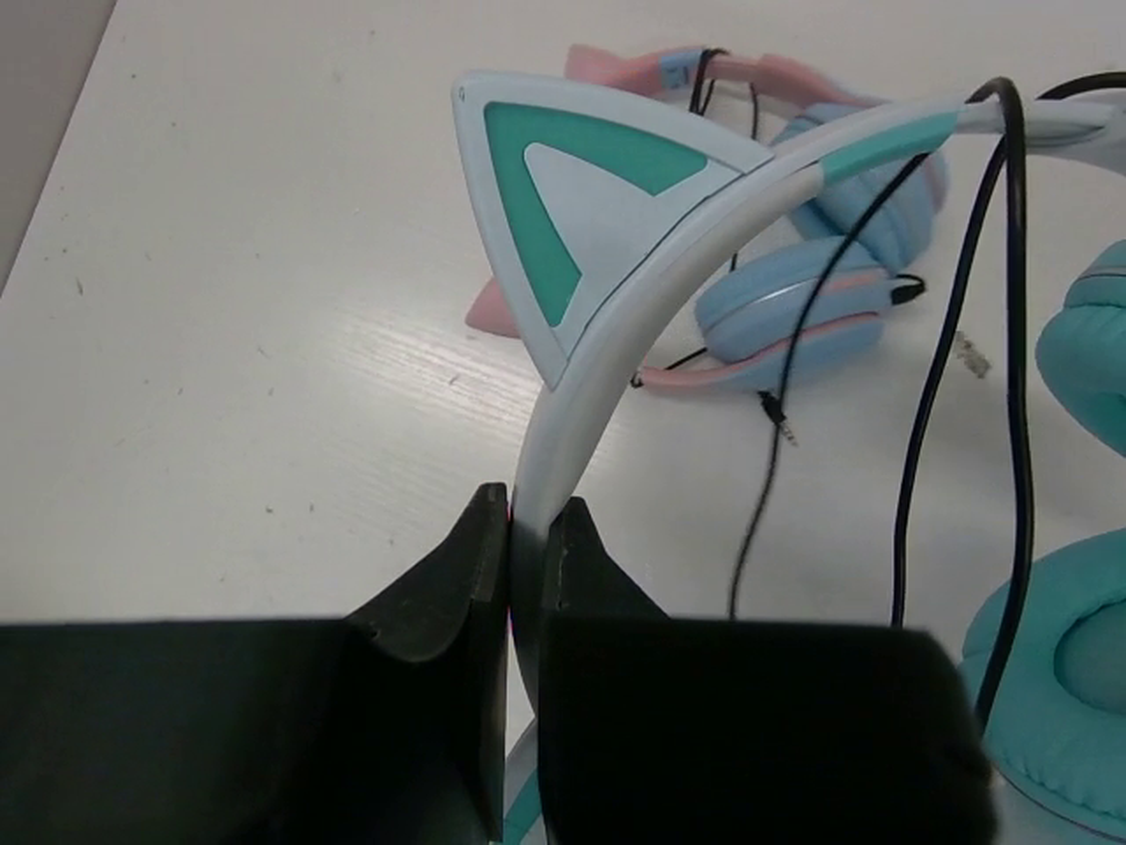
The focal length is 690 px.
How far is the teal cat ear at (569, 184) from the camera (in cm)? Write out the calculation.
Physical span ≈ 4.0 cm
Edges: (461, 82), (644, 255)
Span in the image = √((644 - 461)² + (255 - 82)²) = 252 px
Distance from the camera = focal length × physical span / span in the image = 690 × 4.0 / 252 = 11.0 cm
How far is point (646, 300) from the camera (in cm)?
11.7
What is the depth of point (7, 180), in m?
0.409
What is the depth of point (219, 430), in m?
0.405
